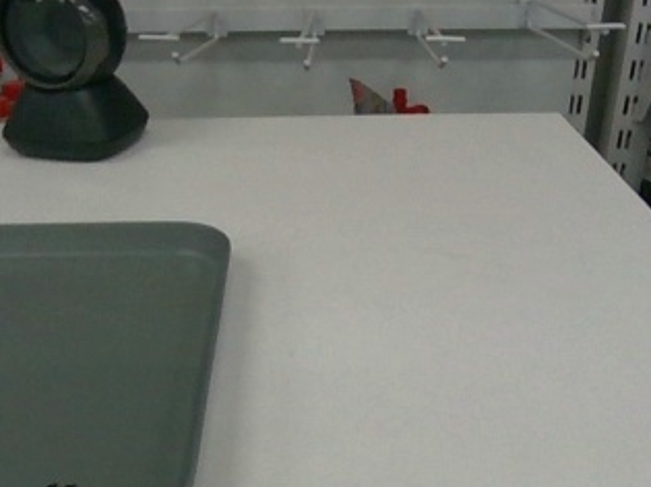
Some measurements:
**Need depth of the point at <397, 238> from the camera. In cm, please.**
About 52.1 centimetres.

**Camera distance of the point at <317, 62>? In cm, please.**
About 118.4 centimetres.

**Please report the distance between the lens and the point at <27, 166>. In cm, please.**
About 64.5 centimetres.

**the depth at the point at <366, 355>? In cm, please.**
About 39.7 centimetres.

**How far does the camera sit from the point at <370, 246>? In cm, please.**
About 51.1 centimetres.

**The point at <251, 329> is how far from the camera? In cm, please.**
About 42.0 centimetres.

